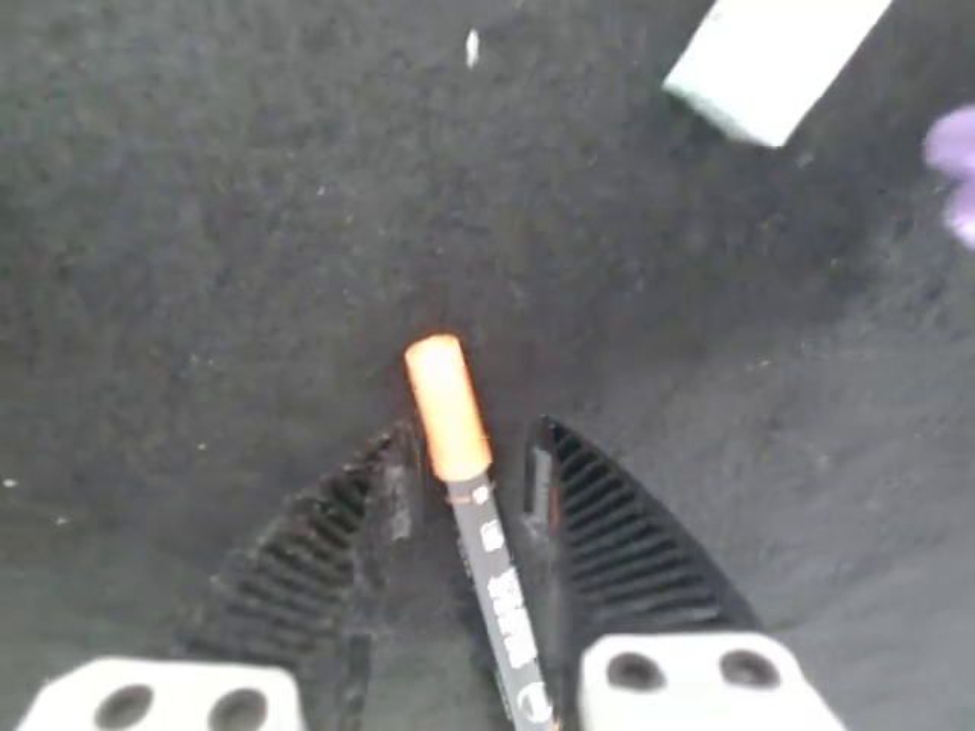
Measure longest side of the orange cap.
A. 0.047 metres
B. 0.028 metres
B
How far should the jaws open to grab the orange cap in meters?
0.011 metres
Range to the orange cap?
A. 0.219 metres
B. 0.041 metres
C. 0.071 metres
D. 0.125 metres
D
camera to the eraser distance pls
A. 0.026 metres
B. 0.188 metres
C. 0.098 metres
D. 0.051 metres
C
